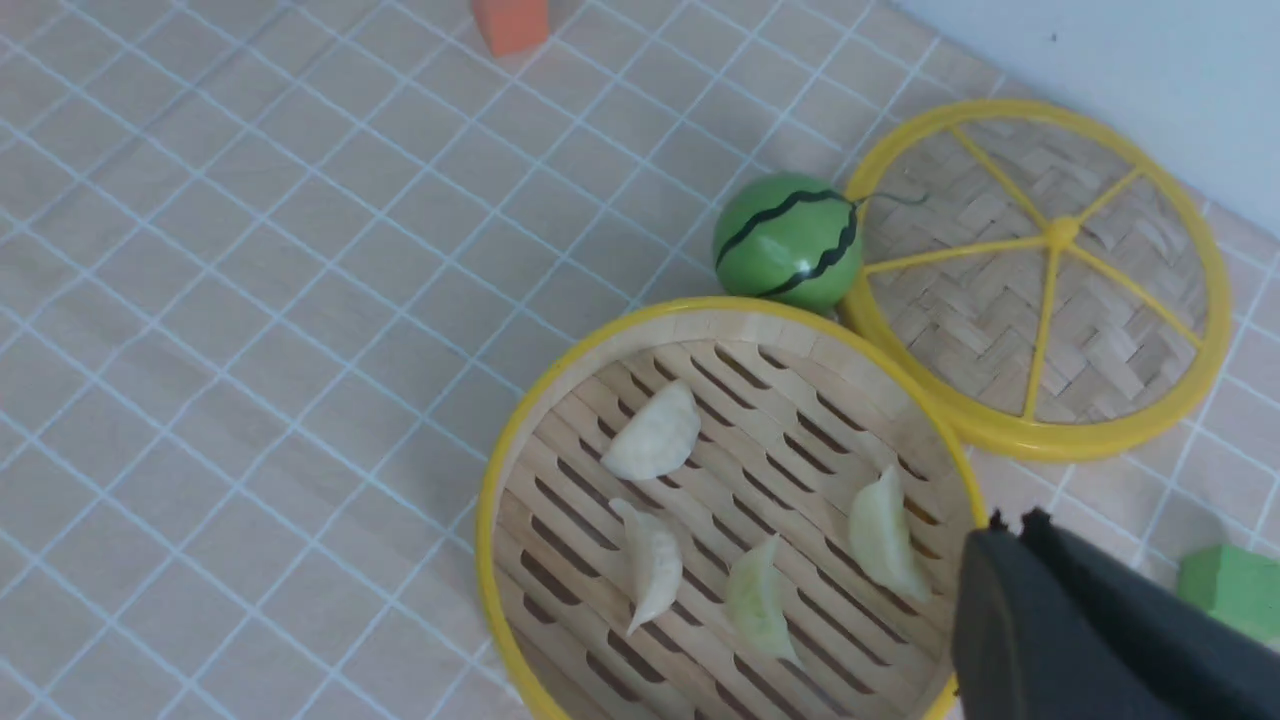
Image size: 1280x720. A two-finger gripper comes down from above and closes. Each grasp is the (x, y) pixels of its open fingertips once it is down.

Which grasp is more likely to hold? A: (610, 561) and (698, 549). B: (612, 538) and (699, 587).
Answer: A

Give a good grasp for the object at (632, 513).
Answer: [[606, 568], [704, 556]]

